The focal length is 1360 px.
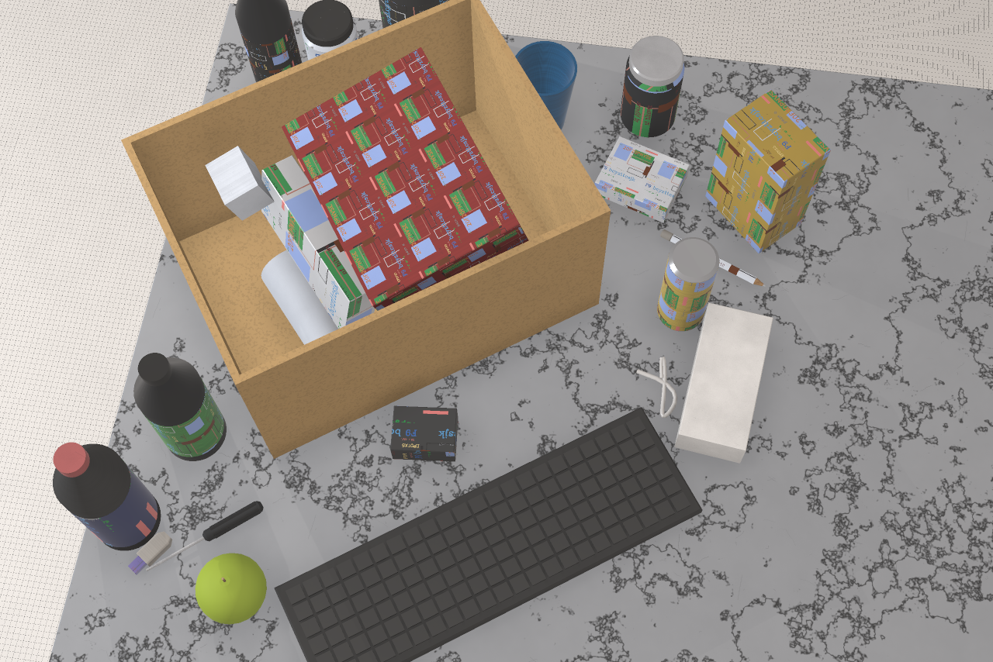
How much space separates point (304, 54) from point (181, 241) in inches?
11.40

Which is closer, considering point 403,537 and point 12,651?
point 403,537

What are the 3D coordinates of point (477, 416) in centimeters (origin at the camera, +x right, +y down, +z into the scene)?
(-2.1, 9.4, 148.9)

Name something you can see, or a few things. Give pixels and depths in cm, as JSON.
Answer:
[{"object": "bottle", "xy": [179, 407], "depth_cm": 134.9}, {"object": "keyboard", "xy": [490, 548], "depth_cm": 141.6}]

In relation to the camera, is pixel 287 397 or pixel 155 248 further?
pixel 155 248

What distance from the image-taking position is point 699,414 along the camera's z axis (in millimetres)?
1440

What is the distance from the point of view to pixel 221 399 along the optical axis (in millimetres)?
1502

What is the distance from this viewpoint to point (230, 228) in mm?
1584

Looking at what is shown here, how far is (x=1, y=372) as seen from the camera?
217.6 cm

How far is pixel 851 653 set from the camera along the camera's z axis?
138.2cm

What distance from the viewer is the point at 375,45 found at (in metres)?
1.436

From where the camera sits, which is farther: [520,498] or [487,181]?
[520,498]

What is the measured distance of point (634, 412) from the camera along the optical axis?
147.4cm

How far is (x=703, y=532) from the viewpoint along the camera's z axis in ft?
4.705

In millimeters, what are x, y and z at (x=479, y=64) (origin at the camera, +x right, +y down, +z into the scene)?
(-20, -300, 1535)

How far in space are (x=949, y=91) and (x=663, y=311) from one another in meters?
0.475

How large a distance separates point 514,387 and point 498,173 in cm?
27.0

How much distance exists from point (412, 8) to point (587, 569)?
2.118 feet
